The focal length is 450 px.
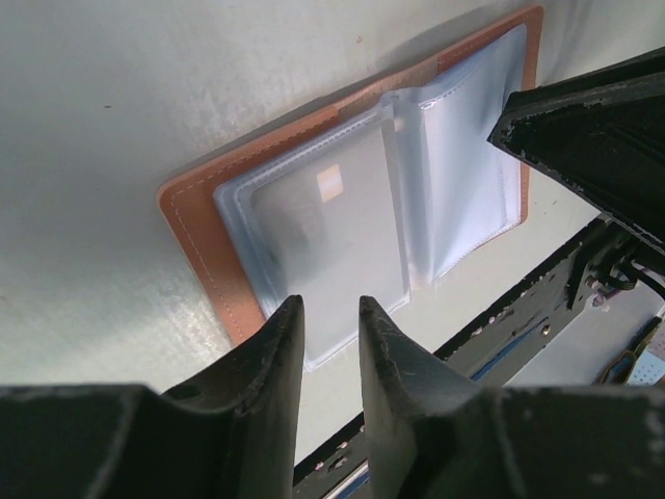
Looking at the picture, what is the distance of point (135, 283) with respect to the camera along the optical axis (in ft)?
0.415

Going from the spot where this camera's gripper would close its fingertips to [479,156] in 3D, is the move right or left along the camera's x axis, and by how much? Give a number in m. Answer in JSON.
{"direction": "right", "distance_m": 0.062}

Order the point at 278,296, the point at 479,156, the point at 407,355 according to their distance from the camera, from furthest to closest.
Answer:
the point at 479,156 > the point at 278,296 > the point at 407,355

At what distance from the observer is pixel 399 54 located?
14.2cm

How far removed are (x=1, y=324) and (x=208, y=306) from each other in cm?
5.6

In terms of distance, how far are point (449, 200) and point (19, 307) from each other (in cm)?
15.3

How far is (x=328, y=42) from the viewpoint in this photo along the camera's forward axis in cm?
12.5

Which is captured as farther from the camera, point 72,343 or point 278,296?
point 278,296

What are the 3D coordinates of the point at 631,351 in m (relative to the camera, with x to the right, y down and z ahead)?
(0.507, 0.174, 0.748)

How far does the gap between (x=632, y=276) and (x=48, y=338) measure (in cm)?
44.0

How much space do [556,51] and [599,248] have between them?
208 mm

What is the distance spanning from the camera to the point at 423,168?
16.6 cm

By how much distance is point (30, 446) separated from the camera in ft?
0.101

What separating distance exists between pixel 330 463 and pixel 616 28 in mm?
279

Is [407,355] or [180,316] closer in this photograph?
[407,355]

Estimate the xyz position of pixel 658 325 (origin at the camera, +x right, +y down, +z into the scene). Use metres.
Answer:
(0.561, 0.132, 0.759)

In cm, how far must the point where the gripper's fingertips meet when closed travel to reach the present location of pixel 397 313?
8.5

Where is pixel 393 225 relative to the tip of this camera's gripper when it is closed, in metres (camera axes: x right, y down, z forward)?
(0.025, -0.028, 0.028)

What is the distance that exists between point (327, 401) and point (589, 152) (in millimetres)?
164

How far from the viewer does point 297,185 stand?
0.139m

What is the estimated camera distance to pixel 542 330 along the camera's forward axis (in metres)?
0.373

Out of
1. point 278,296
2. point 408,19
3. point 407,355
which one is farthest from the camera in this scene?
point 278,296

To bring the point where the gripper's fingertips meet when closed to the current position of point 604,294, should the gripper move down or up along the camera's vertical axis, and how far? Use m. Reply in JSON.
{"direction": "down", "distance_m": 0.029}

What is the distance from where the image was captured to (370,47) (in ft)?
0.440

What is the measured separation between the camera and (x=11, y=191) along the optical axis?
97 mm

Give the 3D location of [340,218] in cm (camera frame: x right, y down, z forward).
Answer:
(0.3, -1.1, 15.8)

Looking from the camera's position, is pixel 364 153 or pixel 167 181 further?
pixel 364 153
